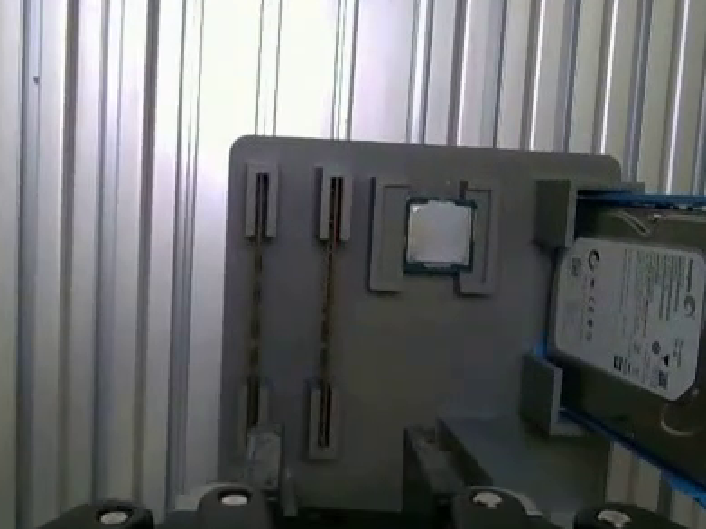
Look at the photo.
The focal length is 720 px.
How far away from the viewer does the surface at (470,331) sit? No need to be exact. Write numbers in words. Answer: Thirty-eight centimetres
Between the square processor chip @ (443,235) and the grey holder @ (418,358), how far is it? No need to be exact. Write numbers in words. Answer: Seven centimetres
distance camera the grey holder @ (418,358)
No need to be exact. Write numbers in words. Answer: Thirty-eight centimetres
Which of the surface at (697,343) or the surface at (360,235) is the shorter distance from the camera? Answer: The surface at (697,343)
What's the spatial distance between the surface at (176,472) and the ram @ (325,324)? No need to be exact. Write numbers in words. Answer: Twelve centimetres
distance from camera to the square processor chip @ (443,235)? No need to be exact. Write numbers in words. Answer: Thirty-six centimetres
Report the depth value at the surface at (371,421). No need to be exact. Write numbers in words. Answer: Thirty-eight centimetres
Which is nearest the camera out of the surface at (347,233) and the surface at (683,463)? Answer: The surface at (683,463)
